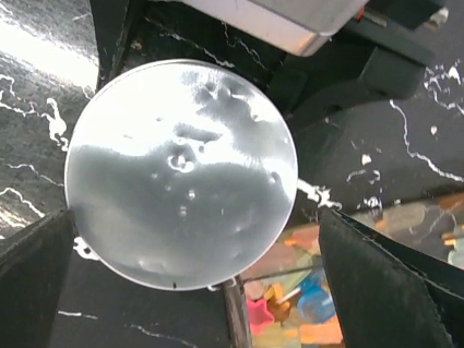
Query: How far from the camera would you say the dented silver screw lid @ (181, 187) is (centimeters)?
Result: Approximately 15.1 centimeters.
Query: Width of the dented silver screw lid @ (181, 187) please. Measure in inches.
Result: It's about 3.2 inches across.
